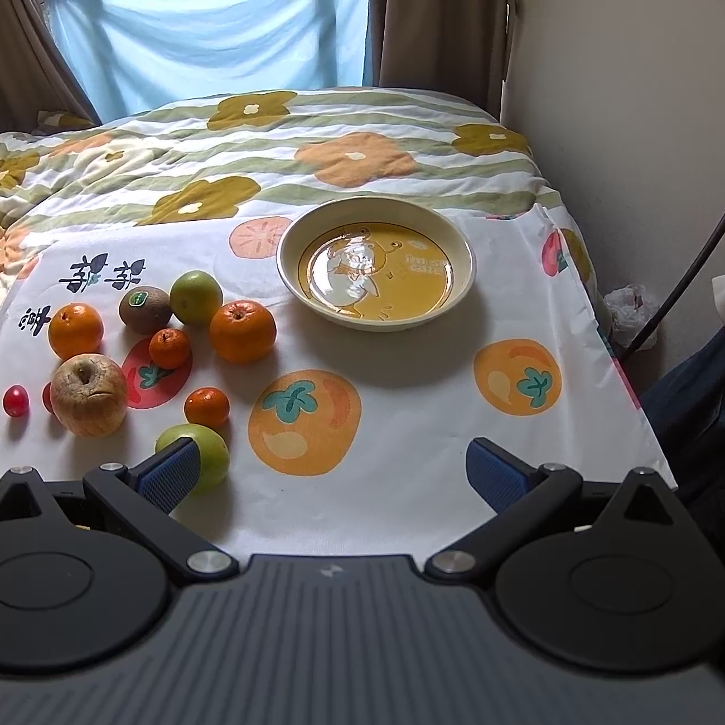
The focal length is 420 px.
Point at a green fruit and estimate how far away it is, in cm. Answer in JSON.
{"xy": [195, 298], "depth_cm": 37.1}
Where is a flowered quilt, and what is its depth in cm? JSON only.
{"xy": [279, 152], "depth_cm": 97.4}
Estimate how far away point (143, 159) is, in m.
1.02
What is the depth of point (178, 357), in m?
0.36
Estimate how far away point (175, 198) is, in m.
0.89
